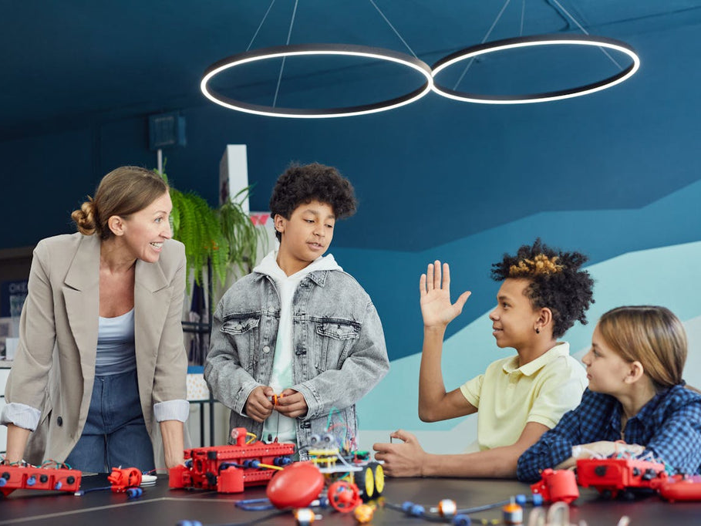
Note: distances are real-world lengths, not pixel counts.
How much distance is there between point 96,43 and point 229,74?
876 mm

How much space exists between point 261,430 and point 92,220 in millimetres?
700

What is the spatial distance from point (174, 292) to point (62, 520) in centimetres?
97

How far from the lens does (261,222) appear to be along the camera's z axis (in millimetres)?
4808

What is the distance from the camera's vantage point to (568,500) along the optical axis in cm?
121

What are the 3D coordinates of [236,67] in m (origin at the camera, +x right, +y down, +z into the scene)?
(-0.73, -1.24, 5.14)

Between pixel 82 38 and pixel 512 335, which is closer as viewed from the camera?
pixel 512 335

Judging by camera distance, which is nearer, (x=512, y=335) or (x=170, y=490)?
(x=170, y=490)

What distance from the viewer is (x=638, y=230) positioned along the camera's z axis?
4.44 metres

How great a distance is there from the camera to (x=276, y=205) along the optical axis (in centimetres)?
242

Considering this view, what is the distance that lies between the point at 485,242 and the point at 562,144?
0.72 meters

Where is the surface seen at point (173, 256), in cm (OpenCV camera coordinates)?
(-48, -2, 217)

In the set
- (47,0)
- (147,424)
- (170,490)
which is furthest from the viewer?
(47,0)

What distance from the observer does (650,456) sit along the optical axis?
4.53ft

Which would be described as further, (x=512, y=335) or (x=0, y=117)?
(x=0, y=117)

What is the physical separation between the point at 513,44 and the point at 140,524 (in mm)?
2447

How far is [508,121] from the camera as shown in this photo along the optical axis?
481cm

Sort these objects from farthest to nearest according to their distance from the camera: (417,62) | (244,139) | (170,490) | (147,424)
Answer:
(244,139) > (417,62) > (147,424) > (170,490)

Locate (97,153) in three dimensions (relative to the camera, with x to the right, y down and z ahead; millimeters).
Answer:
(-1919, -834, 6138)

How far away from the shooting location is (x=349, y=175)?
5.22 m

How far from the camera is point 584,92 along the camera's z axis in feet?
12.0

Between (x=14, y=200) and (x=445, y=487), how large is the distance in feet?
19.0

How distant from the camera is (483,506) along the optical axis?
1.23 meters
